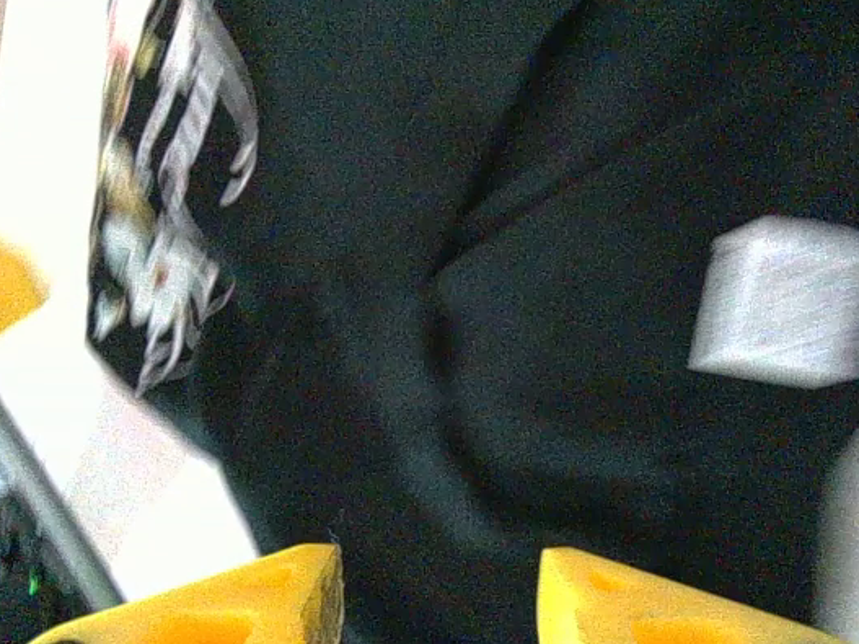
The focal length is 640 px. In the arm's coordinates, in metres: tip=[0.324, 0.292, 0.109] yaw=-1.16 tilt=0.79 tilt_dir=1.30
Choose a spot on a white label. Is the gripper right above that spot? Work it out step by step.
White label: pixel (796, 304)
Going straight down, the gripper lands at: (617, 497)
Gap right in the image ≈ 0.035 m
Gap up in the image ≈ 0.044 m
Image right, in the arm's axes = (cos(yaw), sin(yaw)) = (cos(-1.16), sin(-1.16)) = (0.399, -0.917)
Image up, in the arm's axes = (-sin(yaw), cos(yaw)) = (0.917, 0.399)
Move = gap right × image right + gap up × image up = 0.035 × (0.399, -0.917) + 0.044 × (0.917, 0.399) = (0.054, -0.015) m
Target = tip + move = (0.324, 0.292) + (0.054, -0.015) = (0.378, 0.277) m
Distance to move = √(0.054² + (-0.015)²) = 0.056 m
Lined up (within 0.02 m)? 0.056 ≥ 0.02, so no
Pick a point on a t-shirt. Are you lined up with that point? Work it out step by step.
T-shirt: pixel (533, 282)
Going straight down, the gripper lands at: (617, 497)
Gap right in the image ≈ -0.019 m
Gap up in the image ≈ 0.050 m
Image right, in the arm's axes = (cos(yaw), sin(yaw)) = (cos(-1.16), sin(-1.16)) = (0.399, -0.917)
Image up, in the arm's axes = (-sin(yaw), cos(yaw)) = (0.917, 0.399)
Move = gap right × image right + gap up × image up = -0.019 × (0.399, -0.917) + 0.050 × (0.917, 0.399) = (0.038, 0.037) m
Target = tip + move = (0.324, 0.292) + (0.038, 0.037) = (0.362, 0.329) m
Distance to move = √(0.038² + 0.037²) = 0.053 m
Lined up (within 0.02 m)? 0.053 ≥ 0.02, so no
